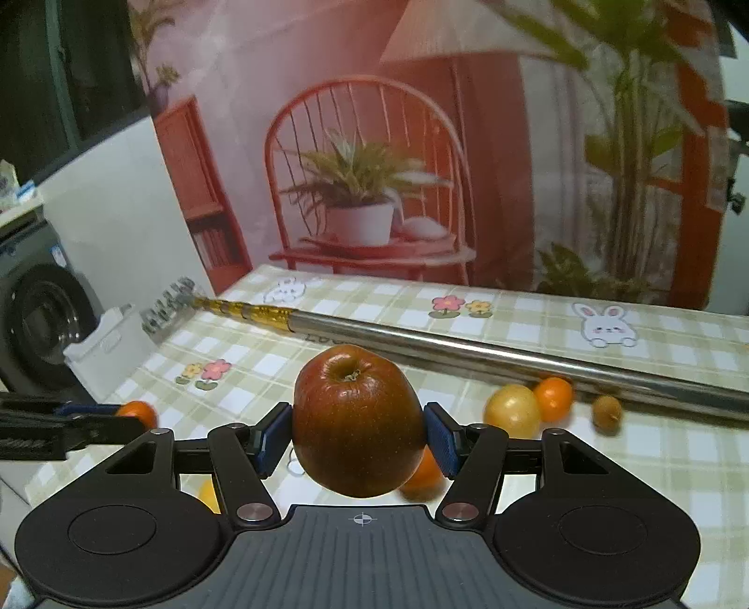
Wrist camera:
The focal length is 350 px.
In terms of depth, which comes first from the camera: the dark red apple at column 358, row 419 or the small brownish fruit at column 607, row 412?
The dark red apple is closer.
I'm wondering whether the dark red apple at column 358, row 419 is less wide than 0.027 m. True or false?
False
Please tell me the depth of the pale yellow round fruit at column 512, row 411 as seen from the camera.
22.8 cm.
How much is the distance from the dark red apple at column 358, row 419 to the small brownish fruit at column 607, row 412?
Close to 22.1 cm.
